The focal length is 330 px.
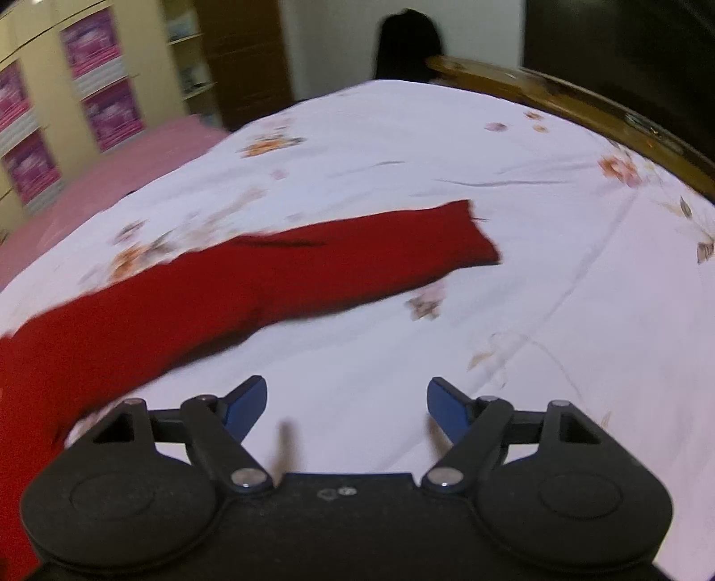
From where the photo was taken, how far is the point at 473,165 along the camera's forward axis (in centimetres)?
31.0

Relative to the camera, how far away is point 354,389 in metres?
0.180

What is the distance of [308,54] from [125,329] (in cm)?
319.7

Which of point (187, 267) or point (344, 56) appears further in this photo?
point (344, 56)

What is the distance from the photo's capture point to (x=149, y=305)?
0.765 feet

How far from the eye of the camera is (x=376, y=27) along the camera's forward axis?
68.06 inches

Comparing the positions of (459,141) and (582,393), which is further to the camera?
(459,141)

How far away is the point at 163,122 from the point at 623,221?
2676 mm

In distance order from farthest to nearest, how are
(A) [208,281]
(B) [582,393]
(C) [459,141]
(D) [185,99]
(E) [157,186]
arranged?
1. (D) [185,99]
2. (E) [157,186]
3. (C) [459,141]
4. (A) [208,281]
5. (B) [582,393]

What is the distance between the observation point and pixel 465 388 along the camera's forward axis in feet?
0.560

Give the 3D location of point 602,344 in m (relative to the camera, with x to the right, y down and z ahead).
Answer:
(0.167, 0.028, 0.171)

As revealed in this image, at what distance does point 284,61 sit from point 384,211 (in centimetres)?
322.0

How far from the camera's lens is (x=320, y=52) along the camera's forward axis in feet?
7.548

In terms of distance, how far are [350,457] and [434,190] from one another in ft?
0.793

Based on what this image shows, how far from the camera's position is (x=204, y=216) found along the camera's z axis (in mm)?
323

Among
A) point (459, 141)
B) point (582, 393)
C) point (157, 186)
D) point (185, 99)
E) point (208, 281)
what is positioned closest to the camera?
point (582, 393)

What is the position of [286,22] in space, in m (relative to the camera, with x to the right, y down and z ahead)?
(-0.578, -2.629, 2.255)

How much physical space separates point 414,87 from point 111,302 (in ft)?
1.834

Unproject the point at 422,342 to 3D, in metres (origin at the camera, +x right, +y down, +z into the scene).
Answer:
(0.045, 0.024, 0.193)

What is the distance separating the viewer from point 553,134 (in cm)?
33.2

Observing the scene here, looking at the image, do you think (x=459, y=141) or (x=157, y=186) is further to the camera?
(x=157, y=186)

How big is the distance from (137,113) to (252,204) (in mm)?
2377

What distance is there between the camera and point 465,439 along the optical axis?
70 millimetres
